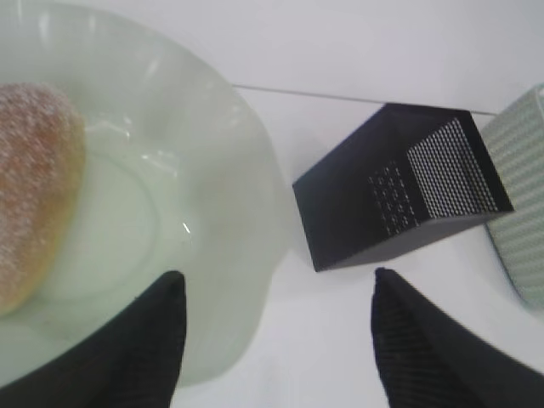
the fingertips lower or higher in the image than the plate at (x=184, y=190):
lower
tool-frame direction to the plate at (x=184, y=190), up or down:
down
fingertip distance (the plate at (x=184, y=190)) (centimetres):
16
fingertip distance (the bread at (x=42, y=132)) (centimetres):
15
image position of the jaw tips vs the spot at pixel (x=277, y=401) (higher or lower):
higher
